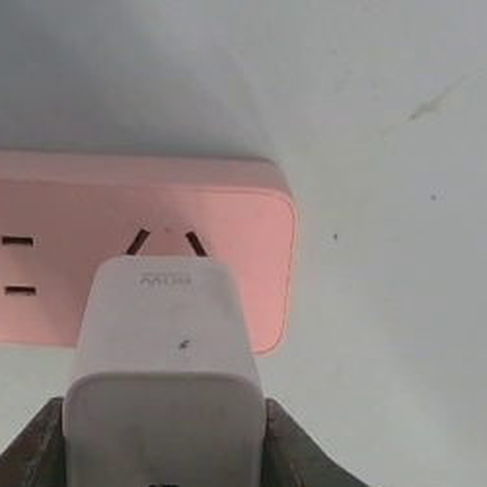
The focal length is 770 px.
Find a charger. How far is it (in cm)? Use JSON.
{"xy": [162, 413], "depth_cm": 11.6}
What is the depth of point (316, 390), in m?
0.225
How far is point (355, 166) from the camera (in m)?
0.193
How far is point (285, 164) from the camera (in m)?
0.194
